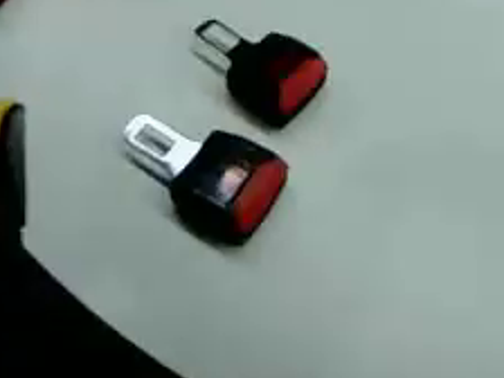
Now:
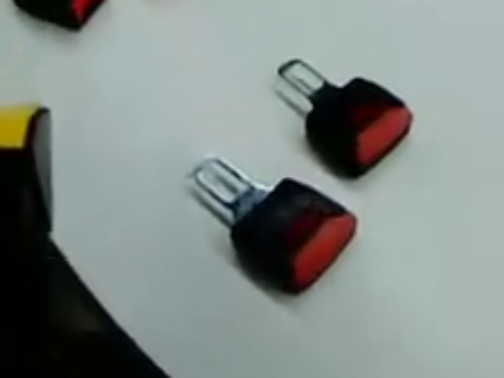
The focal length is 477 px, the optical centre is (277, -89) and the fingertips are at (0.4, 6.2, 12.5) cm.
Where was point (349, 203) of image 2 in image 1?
[279, 151]
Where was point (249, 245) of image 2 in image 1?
[187, 200]
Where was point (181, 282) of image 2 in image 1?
[124, 242]
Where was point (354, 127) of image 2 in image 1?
[274, 79]
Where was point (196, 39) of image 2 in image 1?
[114, 6]
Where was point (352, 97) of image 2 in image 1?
[268, 52]
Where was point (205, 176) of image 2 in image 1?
[137, 137]
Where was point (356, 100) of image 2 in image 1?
[273, 54]
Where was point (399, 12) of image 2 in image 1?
out of view
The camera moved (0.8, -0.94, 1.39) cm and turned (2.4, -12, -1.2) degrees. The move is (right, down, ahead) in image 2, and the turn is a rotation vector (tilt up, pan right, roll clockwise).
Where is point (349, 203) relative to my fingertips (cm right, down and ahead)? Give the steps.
In image 1: (279, 151)
Lens distortion: too large to triangulate
Depth: about 22.2 cm
Right of the camera: about 4.0 cm
Down from the camera: about 15.9 cm
From the fingertips = (right, down, depth) - fingertips = (4.0, 15.9, 22.2) - (0.4, 6.2, 12.5) = (3.6, 9.7, 9.7) cm
Between the fingers? no
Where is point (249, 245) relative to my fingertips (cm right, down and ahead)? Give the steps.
In image 1: (187, 200)
Lens distortion: too large to triangulate
Depth: about 18.7 cm
Right of the camera: about -1.3 cm
Down from the camera: about 16.0 cm
From the fingertips = (right, down, depth) - fingertips = (-1.3, 16.0, 18.7) - (0.4, 6.2, 12.5) = (-1.7, 9.8, 6.2) cm
Between the fingers? no
